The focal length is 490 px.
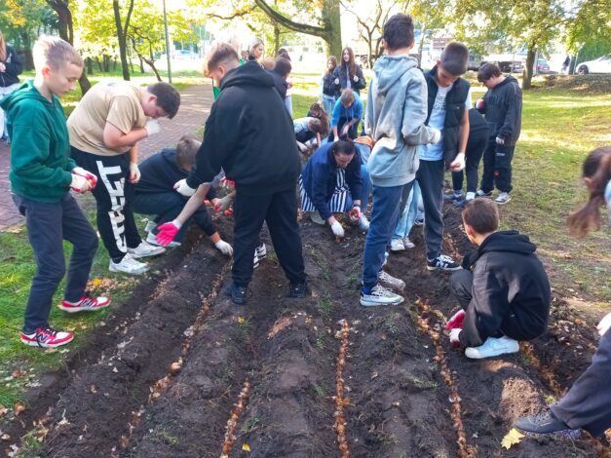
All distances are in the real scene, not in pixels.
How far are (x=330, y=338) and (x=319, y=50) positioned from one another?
8071 centimetres

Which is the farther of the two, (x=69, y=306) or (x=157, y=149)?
(x=157, y=149)

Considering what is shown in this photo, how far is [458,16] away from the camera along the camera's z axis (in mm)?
24199

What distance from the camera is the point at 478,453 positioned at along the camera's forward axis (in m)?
2.74

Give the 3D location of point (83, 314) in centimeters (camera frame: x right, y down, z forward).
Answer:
(-173, 66, 381)

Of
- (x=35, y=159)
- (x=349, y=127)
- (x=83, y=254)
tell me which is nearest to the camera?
(x=35, y=159)

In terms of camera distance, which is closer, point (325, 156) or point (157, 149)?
point (325, 156)

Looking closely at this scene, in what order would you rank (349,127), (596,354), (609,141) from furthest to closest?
(609,141) → (349,127) → (596,354)

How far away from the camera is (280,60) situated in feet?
25.8

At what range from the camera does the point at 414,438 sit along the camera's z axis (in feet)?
8.85

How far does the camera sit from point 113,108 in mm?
3804

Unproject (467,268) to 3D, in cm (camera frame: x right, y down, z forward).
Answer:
(120, 29, 360)

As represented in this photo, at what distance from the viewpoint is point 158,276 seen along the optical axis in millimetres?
4553

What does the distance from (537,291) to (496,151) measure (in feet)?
13.4

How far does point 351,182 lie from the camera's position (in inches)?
231

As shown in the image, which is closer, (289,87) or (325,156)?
(325,156)

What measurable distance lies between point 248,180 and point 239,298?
105 cm

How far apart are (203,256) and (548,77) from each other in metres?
27.4

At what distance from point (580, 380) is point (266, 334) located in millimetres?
2143

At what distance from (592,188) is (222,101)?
231 centimetres

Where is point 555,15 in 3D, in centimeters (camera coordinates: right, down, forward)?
(1102, -941, 2119)

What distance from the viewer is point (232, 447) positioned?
8.95ft

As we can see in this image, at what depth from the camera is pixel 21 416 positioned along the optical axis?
2804mm
